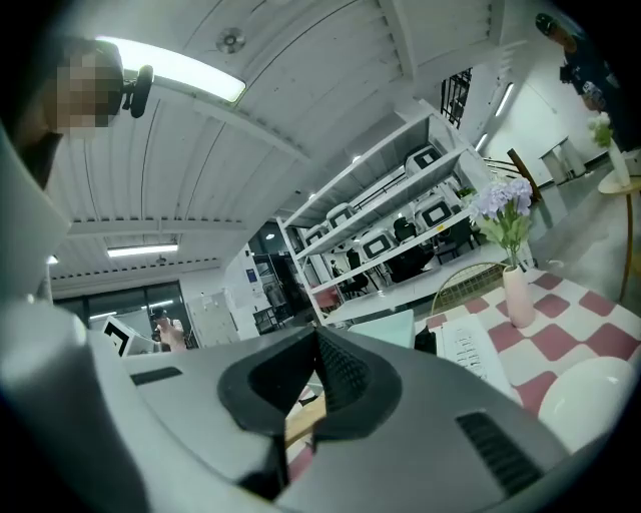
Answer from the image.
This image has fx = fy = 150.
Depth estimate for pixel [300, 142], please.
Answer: 1.871 m
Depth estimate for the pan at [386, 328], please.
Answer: 0.292 m
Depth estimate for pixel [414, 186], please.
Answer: 1.099 m
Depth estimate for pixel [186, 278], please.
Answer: 3.283 m
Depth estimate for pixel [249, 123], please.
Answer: 1.158 m
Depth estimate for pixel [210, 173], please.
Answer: 1.636 m
